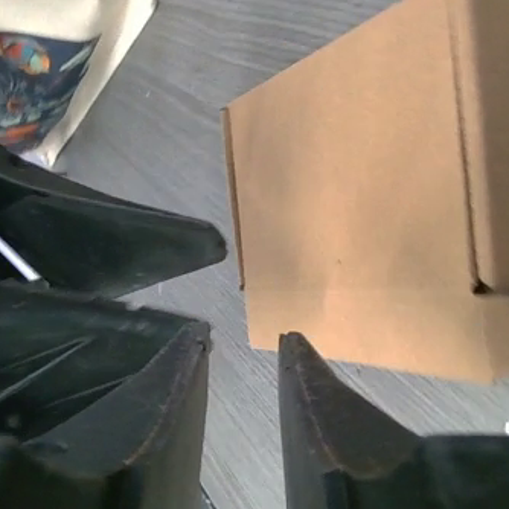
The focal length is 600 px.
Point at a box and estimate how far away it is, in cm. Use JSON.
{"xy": [387, 165], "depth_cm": 17.7}
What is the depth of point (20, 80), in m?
0.417
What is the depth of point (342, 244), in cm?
19.8
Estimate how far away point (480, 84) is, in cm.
15.0
